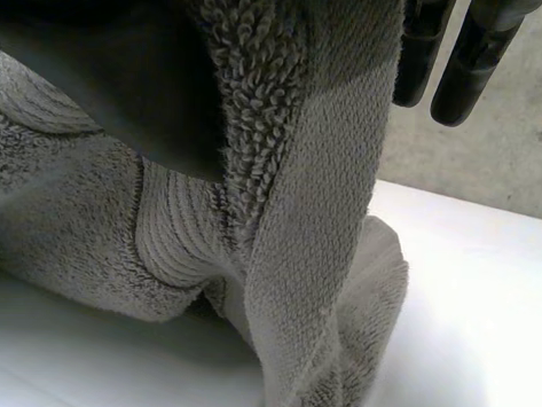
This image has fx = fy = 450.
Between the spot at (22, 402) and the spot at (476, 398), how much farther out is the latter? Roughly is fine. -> 4cm
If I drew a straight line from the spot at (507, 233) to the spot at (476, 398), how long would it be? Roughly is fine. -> 32cm
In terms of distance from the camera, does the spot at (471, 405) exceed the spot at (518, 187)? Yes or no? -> No
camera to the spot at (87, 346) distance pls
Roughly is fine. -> 23cm
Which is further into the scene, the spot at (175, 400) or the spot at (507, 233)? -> The spot at (507, 233)
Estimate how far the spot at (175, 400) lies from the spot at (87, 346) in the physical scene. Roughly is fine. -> 6cm
